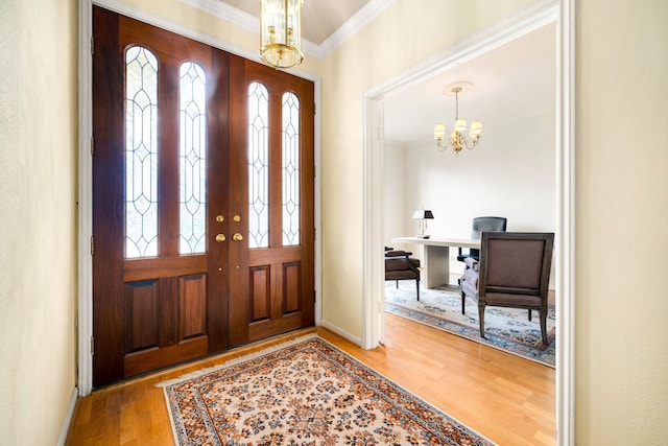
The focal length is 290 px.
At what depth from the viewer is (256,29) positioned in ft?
8.43

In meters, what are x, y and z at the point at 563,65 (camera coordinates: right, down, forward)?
(1.10, -0.75, 1.38)

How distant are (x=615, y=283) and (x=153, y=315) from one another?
272cm

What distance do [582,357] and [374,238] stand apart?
1.54 meters

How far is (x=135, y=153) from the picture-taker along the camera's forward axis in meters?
2.05

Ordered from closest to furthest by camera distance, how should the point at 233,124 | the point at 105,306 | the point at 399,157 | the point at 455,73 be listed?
1. the point at 105,306
2. the point at 233,124
3. the point at 455,73
4. the point at 399,157

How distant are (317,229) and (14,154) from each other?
232 centimetres

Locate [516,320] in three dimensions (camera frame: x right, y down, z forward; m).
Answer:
(1.98, 1.05, 3.13)

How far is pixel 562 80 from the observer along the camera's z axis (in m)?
1.38

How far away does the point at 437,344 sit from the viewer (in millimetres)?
2568

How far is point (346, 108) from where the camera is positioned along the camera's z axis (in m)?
2.73

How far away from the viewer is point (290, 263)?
2.83m

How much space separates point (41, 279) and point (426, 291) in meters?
4.14

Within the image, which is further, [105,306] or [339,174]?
[339,174]

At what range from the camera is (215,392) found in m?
1.86

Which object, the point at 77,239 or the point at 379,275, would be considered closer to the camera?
the point at 77,239

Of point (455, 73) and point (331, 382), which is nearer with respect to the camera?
point (331, 382)

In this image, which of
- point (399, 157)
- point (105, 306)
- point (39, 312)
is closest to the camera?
point (39, 312)

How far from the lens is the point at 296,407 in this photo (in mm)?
1705

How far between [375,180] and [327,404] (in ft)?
5.71

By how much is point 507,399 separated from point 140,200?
9.11ft

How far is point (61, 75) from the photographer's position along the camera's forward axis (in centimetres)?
146

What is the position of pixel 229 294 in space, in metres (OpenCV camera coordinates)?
(-0.88, 0.60, 2.43)
